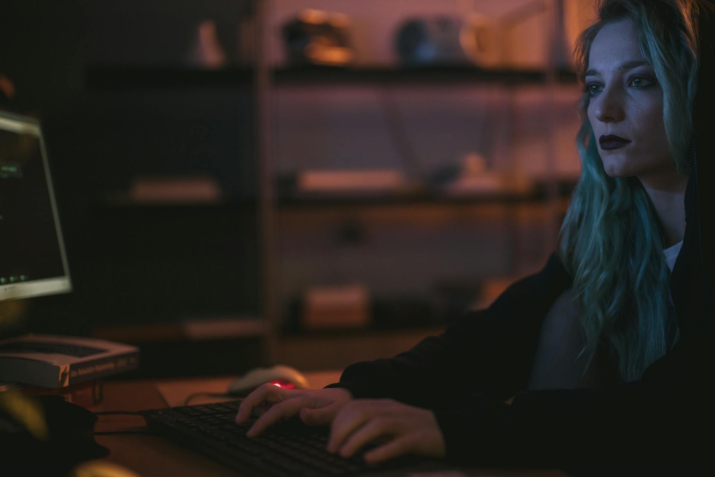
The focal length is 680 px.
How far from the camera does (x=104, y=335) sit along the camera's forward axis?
238 cm

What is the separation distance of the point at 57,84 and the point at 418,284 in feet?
5.54

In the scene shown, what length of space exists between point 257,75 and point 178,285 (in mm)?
917

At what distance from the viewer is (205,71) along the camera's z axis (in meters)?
2.45

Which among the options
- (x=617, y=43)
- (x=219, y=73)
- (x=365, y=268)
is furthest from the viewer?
(x=365, y=268)

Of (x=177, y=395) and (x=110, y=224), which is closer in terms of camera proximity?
(x=177, y=395)

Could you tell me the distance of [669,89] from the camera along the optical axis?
1.02 metres

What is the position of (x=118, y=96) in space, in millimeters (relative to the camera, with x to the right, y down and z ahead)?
(-950, -566, 2713)

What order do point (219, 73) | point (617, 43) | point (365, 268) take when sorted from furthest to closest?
point (365, 268)
point (219, 73)
point (617, 43)

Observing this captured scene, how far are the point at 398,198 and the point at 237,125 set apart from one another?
74cm

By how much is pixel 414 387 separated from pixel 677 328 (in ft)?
1.37

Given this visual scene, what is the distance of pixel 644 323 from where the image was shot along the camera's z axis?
42.8 inches

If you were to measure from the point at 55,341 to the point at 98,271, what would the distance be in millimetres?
1683

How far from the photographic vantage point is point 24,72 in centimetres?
262

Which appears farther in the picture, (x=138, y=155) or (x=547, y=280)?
(x=138, y=155)

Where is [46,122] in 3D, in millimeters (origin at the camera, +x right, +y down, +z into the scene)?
(-1196, -445, 2621)

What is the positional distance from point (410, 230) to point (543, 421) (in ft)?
7.53

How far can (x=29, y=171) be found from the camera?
1156 mm

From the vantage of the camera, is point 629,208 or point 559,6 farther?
point 559,6

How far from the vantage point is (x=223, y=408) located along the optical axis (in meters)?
0.93

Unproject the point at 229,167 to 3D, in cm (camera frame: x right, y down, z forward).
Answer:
(-53, -29, 280)

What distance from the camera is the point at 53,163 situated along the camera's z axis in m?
2.63

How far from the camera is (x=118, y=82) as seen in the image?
2557 millimetres
